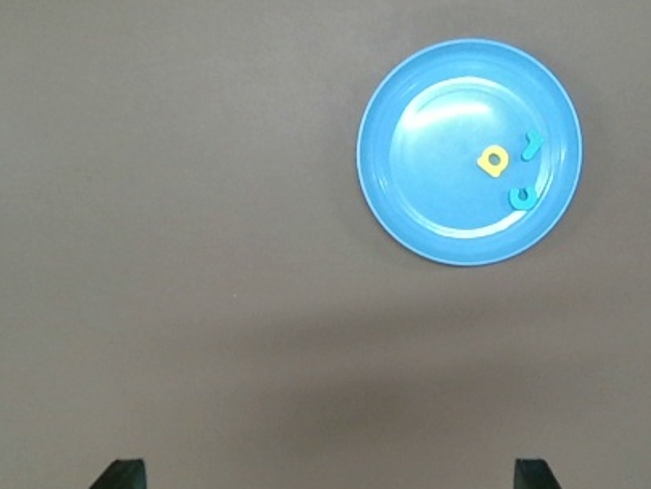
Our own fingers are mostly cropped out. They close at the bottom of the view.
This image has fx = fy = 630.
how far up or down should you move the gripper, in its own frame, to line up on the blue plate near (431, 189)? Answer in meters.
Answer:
up: 0.070 meters
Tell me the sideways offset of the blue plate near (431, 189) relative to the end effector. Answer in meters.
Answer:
right: 0.064 meters
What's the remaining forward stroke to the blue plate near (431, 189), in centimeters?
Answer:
40.8 centimeters
